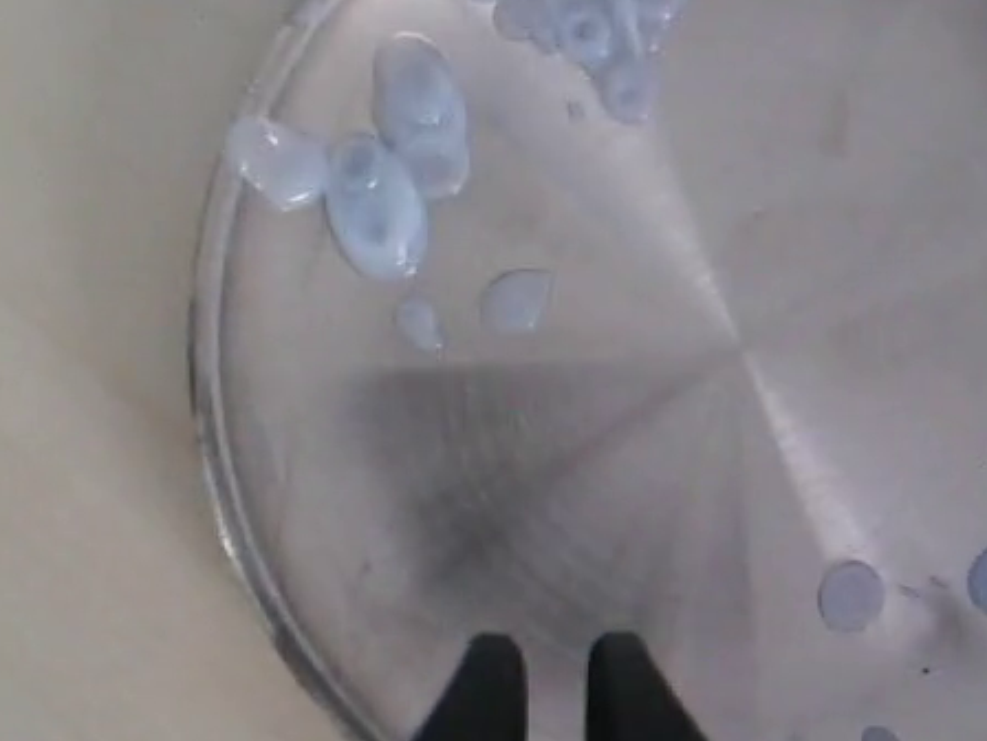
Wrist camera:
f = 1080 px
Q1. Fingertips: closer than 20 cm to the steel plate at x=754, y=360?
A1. yes

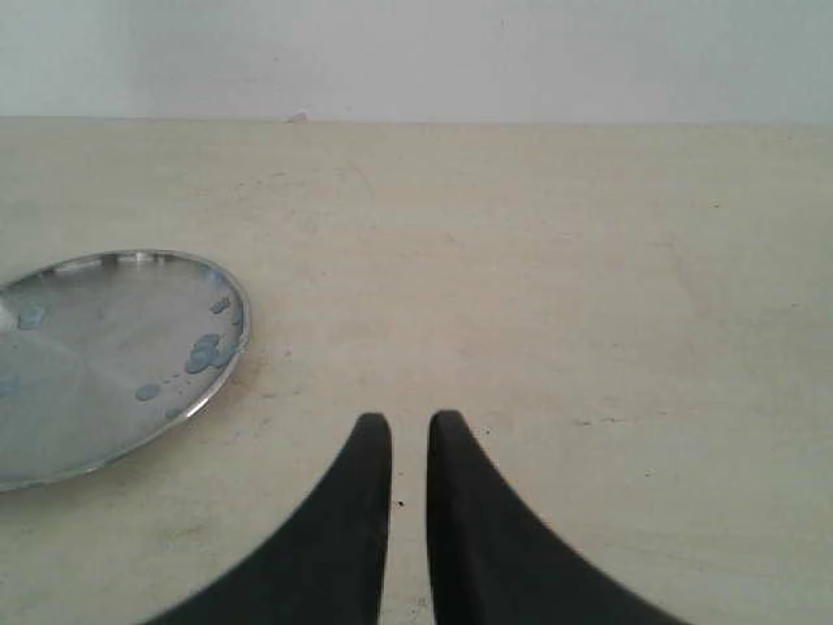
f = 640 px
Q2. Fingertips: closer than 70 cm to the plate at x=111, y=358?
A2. yes

